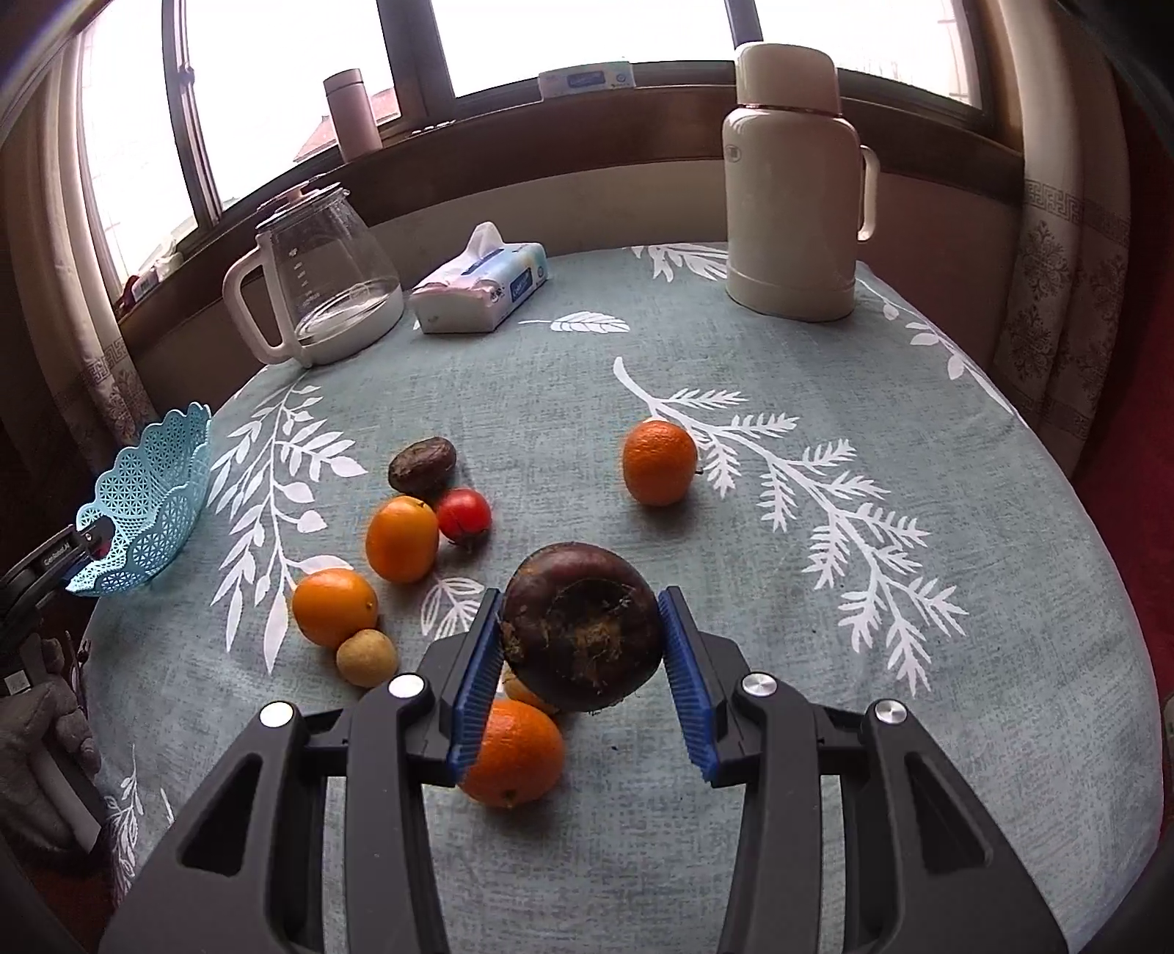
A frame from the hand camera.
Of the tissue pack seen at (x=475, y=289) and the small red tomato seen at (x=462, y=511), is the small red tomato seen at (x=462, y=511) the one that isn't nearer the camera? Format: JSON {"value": "no"}
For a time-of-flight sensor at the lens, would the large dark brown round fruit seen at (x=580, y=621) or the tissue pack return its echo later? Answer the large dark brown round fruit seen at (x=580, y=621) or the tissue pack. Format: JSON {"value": "the tissue pack"}
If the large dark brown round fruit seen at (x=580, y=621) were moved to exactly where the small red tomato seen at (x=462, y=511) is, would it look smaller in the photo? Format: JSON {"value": "yes"}
